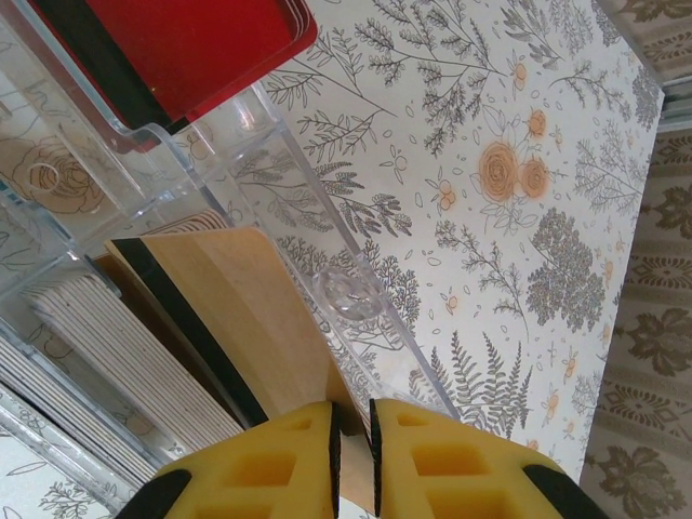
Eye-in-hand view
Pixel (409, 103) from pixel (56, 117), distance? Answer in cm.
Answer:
16.6 cm
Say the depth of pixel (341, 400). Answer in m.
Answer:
0.086 m
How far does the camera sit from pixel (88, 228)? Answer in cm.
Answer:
15.4 cm
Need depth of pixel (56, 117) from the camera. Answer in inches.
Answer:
5.7 in
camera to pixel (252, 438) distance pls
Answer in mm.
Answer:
73 mm
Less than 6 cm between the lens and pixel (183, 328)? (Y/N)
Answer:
N
